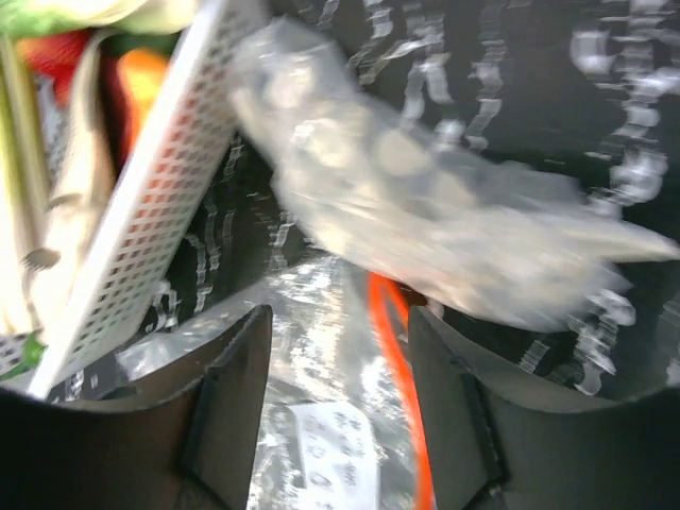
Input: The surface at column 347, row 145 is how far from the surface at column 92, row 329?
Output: 0.202 m
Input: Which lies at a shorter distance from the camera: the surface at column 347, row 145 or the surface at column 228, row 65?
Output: the surface at column 347, row 145
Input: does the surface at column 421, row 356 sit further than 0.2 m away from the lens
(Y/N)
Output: N
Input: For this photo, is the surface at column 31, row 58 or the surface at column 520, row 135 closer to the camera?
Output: the surface at column 520, row 135
